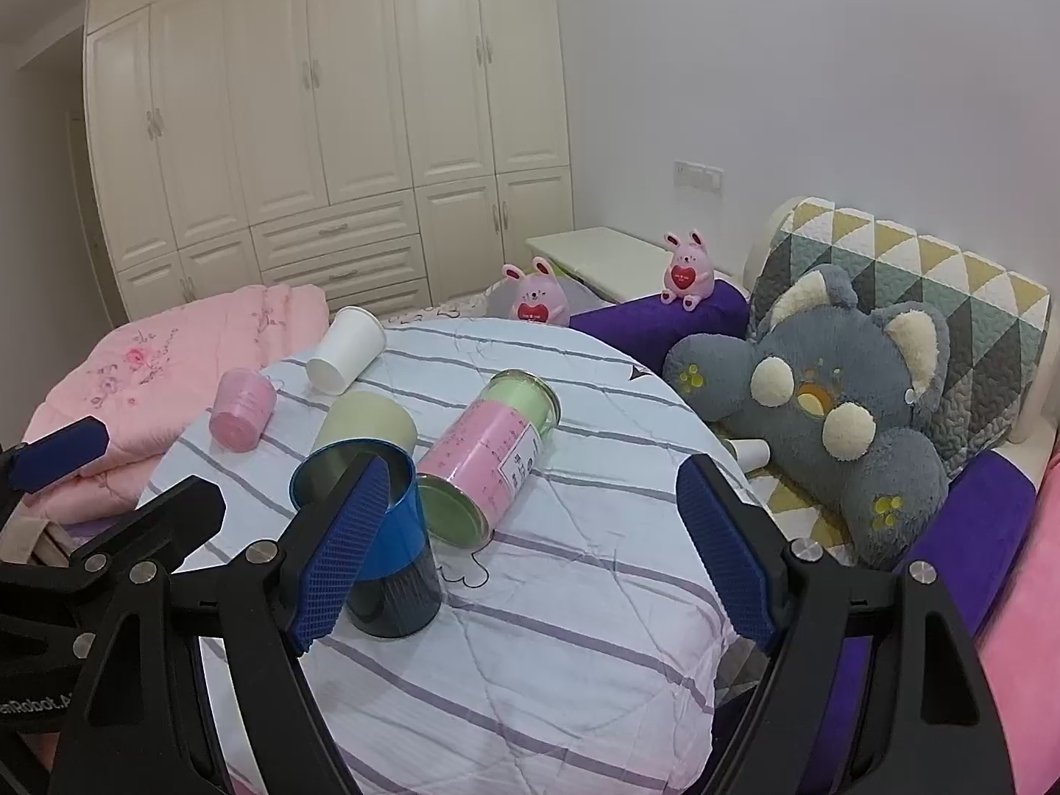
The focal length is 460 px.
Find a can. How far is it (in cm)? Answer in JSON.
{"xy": [475, 470], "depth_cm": 27.4}
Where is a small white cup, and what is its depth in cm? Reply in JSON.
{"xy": [356, 338], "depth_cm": 47.9}
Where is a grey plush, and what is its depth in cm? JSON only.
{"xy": [888, 494], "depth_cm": 46.2}
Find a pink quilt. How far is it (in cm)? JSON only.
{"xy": [152, 374], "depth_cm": 87.3}
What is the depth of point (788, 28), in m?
0.804
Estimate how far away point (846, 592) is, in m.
0.059
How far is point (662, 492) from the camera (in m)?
0.309
